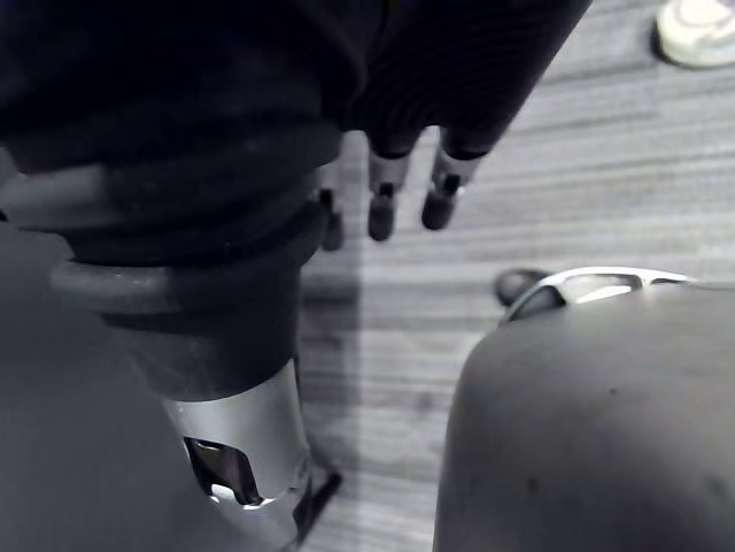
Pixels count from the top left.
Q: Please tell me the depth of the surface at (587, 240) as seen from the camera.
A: Around 50.8 cm
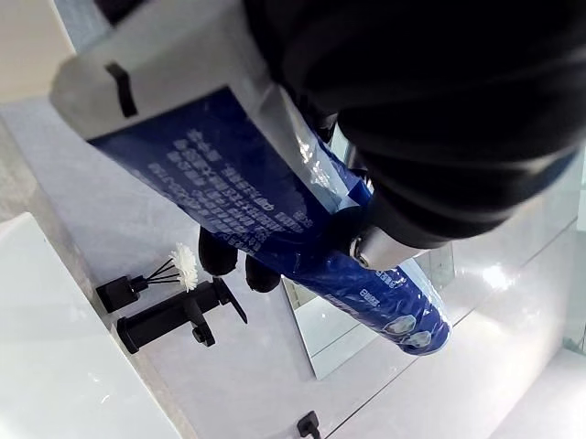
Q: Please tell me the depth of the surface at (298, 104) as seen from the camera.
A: Around 7.2 cm
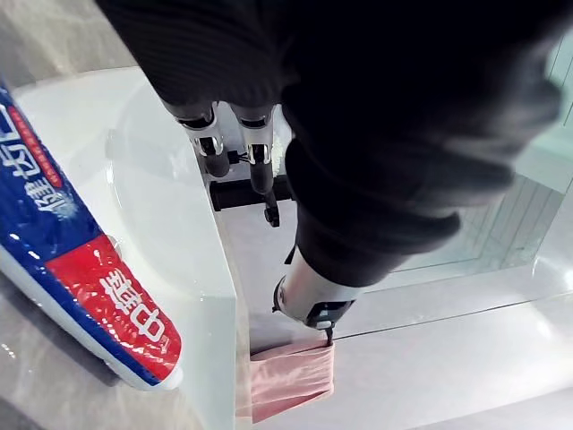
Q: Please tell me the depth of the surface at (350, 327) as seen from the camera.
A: Around 94.3 cm
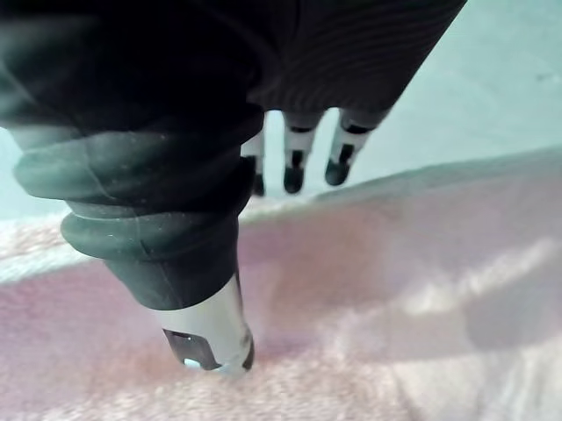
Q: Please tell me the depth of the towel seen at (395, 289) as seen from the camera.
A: Around 18.5 cm
